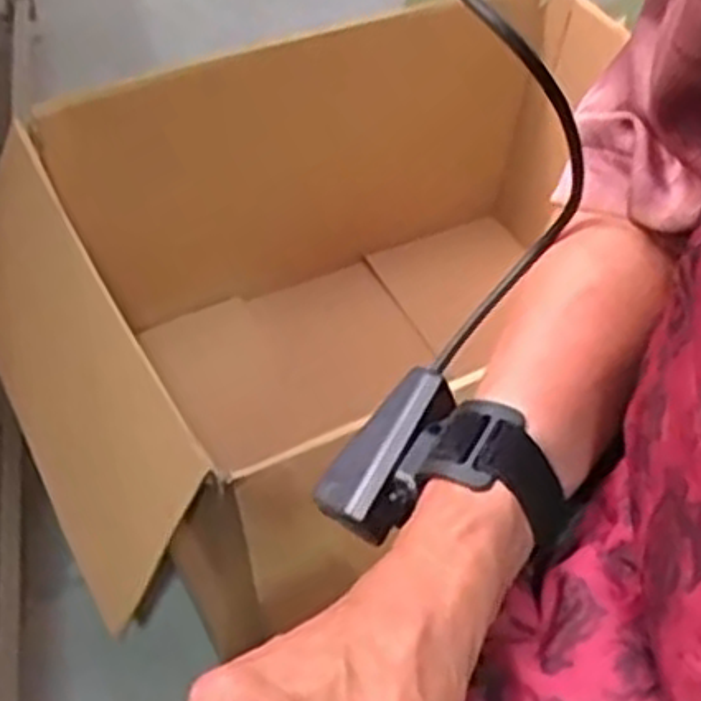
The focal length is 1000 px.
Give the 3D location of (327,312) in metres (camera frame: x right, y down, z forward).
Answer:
(-0.032, -0.055, 1.408)

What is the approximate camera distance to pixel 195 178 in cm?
114.9

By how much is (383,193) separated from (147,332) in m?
0.35

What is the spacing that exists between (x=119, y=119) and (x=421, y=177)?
451 mm

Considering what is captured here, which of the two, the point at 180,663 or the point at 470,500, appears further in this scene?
the point at 180,663

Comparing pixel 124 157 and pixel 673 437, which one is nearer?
pixel 673 437

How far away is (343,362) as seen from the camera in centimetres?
144.1

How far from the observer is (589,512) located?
0.39 meters

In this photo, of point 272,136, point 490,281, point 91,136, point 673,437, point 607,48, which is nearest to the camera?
point 673,437

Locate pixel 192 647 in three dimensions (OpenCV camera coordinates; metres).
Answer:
(-0.162, 0.303, 1.046)

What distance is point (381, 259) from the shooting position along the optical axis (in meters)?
1.42

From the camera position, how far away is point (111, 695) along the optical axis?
1.00m

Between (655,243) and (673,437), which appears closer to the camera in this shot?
(673,437)

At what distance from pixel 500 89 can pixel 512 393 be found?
38.44 inches

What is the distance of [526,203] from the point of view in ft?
4.74

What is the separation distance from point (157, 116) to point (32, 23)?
89.4 cm

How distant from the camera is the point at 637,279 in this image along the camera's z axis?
39.4 cm

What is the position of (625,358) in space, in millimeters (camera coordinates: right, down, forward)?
(108, 3, 391)

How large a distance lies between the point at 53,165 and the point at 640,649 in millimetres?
844

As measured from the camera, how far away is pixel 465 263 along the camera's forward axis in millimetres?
1477

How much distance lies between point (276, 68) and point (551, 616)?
2.711 ft

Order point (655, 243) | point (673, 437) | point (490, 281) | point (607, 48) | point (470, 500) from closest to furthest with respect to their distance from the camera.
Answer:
point (673, 437) → point (470, 500) → point (655, 243) → point (607, 48) → point (490, 281)

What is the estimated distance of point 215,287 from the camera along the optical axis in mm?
1290
